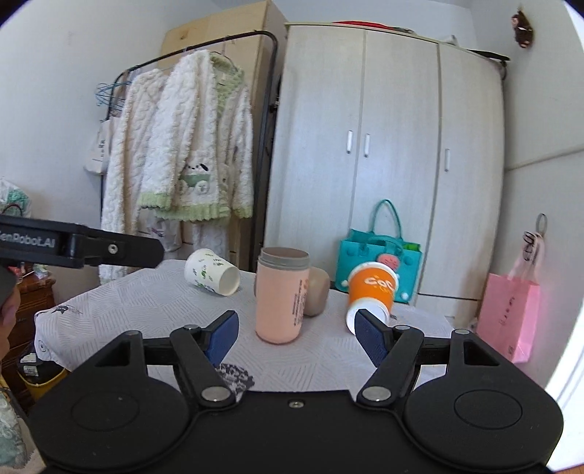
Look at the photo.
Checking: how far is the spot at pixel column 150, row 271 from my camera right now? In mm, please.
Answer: About 498 millimeters
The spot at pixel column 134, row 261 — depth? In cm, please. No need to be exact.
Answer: About 13 centimeters
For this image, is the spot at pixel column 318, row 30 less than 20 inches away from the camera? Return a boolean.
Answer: False
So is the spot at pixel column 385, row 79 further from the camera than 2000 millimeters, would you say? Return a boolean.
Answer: False
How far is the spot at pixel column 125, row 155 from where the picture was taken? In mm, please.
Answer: About 851 millimeters
